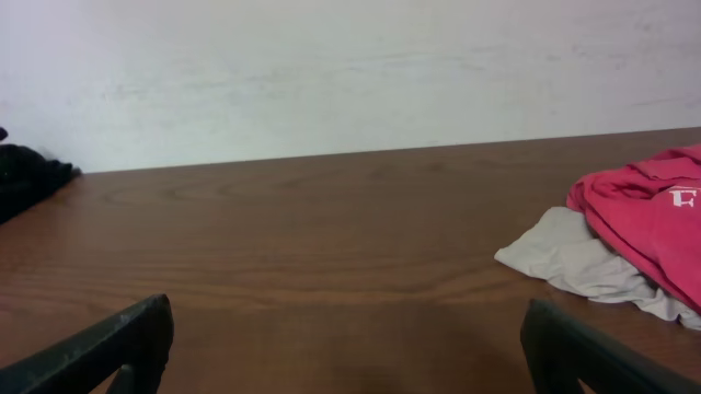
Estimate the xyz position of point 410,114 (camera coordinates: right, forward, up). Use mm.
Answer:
(104, 589, 134)

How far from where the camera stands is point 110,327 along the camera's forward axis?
0.073 m

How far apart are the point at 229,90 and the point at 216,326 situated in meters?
0.405

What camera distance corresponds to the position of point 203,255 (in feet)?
1.351

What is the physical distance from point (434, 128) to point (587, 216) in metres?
0.294

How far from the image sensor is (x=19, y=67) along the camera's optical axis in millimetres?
588

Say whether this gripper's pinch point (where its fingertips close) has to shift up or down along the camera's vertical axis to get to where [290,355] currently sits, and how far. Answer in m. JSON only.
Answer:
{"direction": "down", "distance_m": 0.093}

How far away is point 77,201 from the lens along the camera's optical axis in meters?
0.570

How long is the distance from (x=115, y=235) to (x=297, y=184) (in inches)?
9.98

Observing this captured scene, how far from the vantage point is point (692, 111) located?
0.557m

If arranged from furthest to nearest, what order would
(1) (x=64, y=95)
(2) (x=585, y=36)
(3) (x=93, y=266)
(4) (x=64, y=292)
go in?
(1) (x=64, y=95)
(2) (x=585, y=36)
(3) (x=93, y=266)
(4) (x=64, y=292)

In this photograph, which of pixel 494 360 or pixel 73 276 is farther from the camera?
pixel 73 276

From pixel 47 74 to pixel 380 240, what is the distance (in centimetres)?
62.7

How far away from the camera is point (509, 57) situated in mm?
535

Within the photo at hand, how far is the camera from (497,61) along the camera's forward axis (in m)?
0.539

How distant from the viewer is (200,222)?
476 mm

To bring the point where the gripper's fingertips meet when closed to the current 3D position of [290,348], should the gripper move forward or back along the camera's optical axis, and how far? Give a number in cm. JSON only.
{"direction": "forward", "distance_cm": 19.4}

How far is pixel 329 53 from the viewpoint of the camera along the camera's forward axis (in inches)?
21.56

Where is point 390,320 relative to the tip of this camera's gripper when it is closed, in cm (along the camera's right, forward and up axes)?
(3.7, 20.8, -7.2)

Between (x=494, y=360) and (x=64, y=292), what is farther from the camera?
(x=64, y=292)

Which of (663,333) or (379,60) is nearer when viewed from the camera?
(663,333)

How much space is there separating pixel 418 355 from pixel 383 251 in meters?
0.131

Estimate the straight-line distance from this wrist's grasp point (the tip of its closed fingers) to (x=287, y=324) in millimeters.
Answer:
236

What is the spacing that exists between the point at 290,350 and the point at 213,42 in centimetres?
47.8

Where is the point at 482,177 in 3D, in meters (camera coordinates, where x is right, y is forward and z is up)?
(0.191, 0.500, 0.025)

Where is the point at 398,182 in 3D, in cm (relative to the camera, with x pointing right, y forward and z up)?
(7.4, 51.7, 1.9)

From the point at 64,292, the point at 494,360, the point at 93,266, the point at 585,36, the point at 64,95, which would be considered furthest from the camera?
the point at 64,95
